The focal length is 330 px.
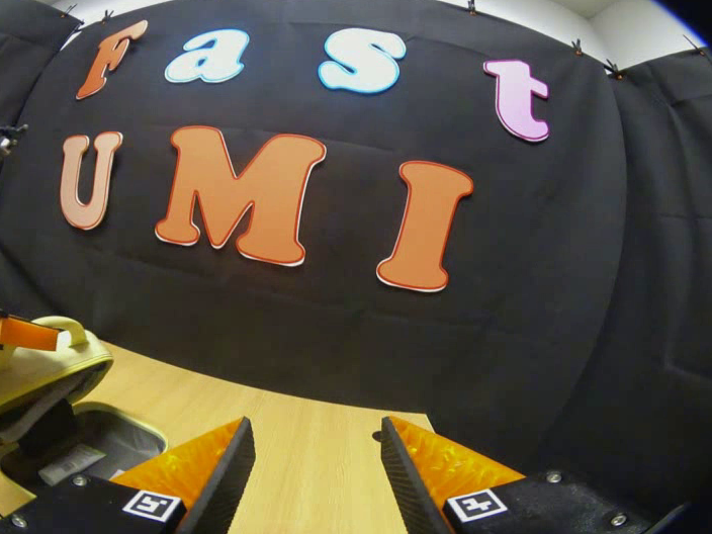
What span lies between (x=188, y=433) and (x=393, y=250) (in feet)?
1.967

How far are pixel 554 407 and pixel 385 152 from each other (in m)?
0.905

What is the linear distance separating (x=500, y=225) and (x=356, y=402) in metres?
0.585

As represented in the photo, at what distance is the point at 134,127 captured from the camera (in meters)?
0.617

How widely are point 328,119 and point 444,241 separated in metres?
0.385

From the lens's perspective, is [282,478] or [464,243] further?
[464,243]

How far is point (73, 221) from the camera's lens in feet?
2.141

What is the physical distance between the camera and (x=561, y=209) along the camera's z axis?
664 mm

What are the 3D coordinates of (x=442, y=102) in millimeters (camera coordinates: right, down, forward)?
(206, -415, 626)

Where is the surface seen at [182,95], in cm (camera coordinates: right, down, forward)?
(-40.7, -49.0, 61.2)

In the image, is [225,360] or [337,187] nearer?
[337,187]

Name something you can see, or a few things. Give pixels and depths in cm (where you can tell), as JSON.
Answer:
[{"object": "white packet", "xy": [69, 463]}, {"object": "pale cream suitcase", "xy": [38, 375]}, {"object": "light wooden table", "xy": [312, 522], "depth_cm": 34.3}]

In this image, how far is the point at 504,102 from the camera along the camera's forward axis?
0.620 metres

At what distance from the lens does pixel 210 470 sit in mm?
88

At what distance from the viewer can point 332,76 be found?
2.022ft

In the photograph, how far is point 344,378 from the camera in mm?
736

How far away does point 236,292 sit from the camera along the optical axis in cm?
69.6

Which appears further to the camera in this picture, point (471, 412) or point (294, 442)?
point (471, 412)
